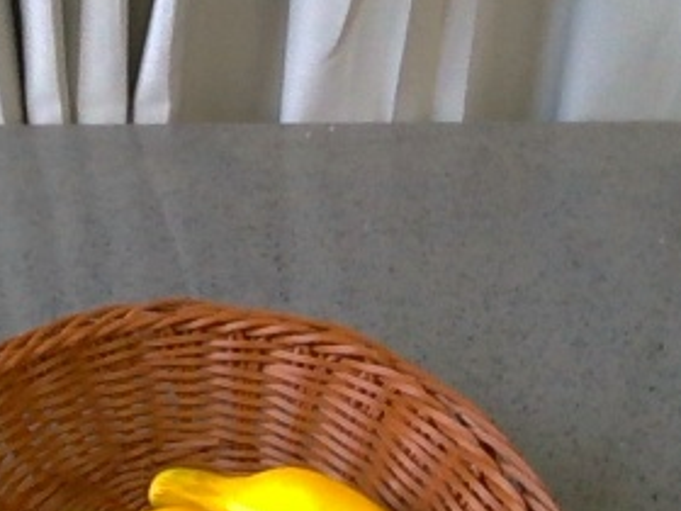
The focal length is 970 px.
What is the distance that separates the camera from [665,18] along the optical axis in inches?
23.93

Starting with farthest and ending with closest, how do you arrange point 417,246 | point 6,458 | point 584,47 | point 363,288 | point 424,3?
1. point 584,47
2. point 424,3
3. point 417,246
4. point 363,288
5. point 6,458

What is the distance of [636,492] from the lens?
0.405m

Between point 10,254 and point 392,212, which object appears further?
point 392,212

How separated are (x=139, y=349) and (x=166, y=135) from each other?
276mm

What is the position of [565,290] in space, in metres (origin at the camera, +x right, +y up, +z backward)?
(0.112, -0.017, -0.510)

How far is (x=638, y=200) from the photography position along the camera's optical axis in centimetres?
58.5

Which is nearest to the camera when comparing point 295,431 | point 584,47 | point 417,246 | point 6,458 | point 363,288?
point 6,458

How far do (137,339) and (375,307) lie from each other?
0.507ft

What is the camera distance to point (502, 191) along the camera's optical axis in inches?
22.99

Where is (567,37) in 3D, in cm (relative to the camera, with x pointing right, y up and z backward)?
(14.2, 13.8, -63.0)

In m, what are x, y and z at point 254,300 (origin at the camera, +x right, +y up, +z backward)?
(-0.044, -0.022, -0.487)

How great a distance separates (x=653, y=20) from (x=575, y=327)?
0.228 metres

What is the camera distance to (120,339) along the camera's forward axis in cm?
36.4

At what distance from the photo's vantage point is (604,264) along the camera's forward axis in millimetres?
532

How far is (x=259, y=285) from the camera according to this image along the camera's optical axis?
49.7cm

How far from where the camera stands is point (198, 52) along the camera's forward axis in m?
0.610

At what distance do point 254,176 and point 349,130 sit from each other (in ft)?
0.278

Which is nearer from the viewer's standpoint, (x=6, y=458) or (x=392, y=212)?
(x=6, y=458)

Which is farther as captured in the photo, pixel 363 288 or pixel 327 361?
pixel 363 288

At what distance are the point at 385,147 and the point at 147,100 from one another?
0.155 metres

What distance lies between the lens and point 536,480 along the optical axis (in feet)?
1.045

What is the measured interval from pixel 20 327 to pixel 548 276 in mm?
270
